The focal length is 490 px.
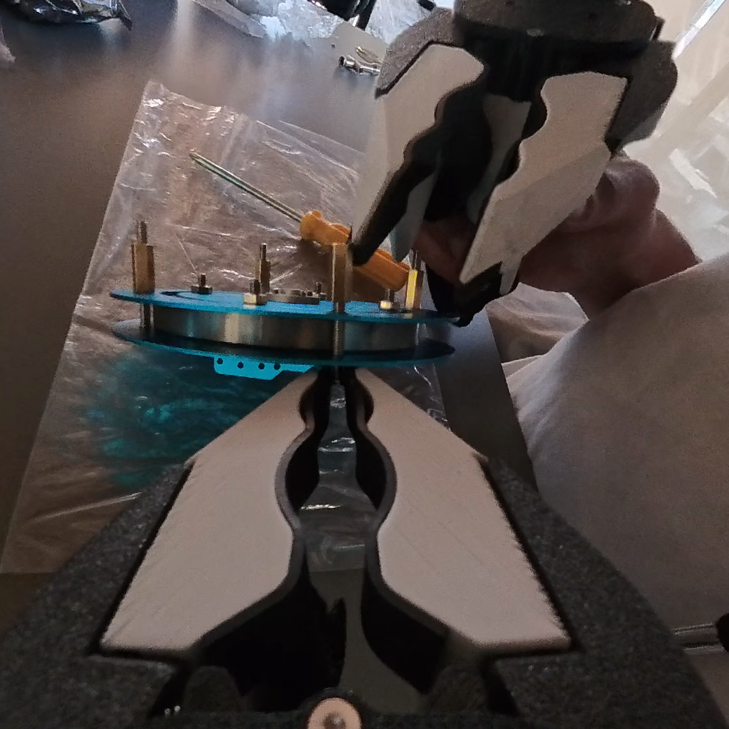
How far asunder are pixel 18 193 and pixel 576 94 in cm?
22.7

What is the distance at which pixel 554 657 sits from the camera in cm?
6.0

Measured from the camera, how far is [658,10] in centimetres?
241.1

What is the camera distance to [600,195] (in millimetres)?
219

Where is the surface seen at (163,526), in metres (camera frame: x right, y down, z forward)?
(-0.034, 0.027, 0.076)

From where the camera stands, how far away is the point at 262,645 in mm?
65

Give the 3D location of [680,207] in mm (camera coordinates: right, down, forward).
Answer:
(1254, -606, 2096)

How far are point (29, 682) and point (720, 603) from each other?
0.21 meters

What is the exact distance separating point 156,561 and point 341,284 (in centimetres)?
8.2

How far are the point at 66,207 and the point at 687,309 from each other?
283 millimetres

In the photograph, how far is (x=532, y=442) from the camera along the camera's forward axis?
0.872 feet

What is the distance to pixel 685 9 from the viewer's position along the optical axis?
7.529ft

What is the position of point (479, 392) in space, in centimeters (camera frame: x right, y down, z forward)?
(6.4, 1.8, 27.8)

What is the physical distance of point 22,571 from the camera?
129 mm

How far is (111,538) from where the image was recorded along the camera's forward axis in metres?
0.07

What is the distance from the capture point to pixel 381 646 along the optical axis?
0.237ft
